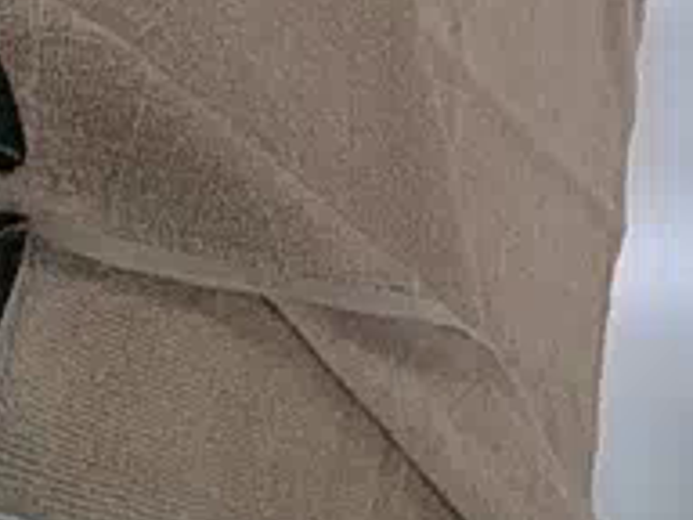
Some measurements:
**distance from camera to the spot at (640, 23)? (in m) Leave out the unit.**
0.532

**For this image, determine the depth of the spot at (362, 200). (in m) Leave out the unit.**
0.336

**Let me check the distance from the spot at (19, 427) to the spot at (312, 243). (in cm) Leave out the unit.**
12.2

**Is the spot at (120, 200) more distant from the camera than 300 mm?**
Nope.

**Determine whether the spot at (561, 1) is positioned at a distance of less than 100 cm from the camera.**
Yep.

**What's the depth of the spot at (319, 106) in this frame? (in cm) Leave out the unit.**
32.2

